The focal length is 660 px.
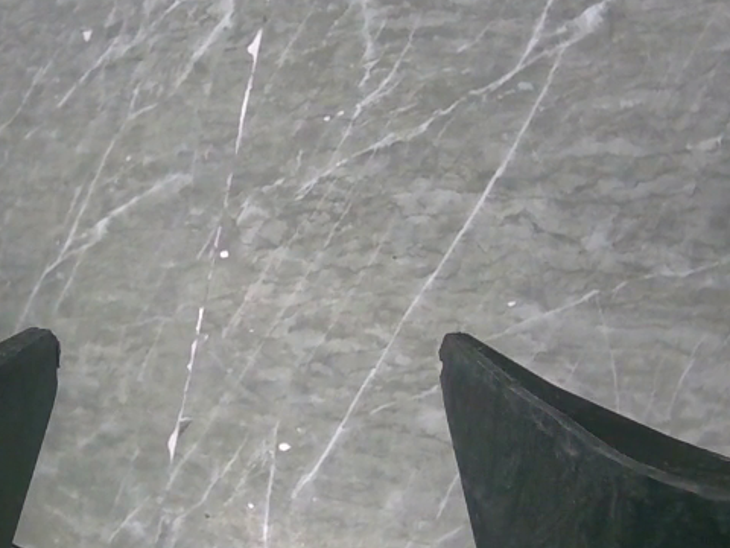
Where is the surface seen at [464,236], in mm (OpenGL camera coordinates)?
(60, 23, -421)

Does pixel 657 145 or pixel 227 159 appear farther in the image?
pixel 227 159

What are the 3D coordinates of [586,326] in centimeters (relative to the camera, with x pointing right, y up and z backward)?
(12.2, -2.9, -39.3)

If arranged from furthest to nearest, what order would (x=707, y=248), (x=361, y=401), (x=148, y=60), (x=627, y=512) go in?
(x=148, y=60)
(x=361, y=401)
(x=707, y=248)
(x=627, y=512)

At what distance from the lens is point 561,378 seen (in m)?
0.392

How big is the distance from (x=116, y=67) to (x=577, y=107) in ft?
1.207

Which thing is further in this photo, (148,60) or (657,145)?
(148,60)

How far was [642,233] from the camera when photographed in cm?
39.2

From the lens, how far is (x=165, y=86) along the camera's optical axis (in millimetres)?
517

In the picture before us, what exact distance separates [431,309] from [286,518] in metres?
0.164

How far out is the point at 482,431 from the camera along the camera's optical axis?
0.122 m

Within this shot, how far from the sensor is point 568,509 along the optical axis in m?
0.089

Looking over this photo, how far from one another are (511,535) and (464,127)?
1.161 ft

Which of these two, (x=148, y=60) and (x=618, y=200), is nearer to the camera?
(x=618, y=200)

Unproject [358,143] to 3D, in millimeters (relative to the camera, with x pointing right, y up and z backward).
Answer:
(-6, 89, -455)

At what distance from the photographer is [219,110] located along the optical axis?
19.52 inches

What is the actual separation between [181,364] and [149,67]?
24.8cm

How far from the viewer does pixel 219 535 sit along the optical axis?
17.28 inches

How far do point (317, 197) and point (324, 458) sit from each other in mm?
175

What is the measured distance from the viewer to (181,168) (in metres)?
0.498

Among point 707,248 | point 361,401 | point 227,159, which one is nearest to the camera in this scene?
point 707,248

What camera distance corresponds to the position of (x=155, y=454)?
0.464 metres

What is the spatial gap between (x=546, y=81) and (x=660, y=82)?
6.2 centimetres
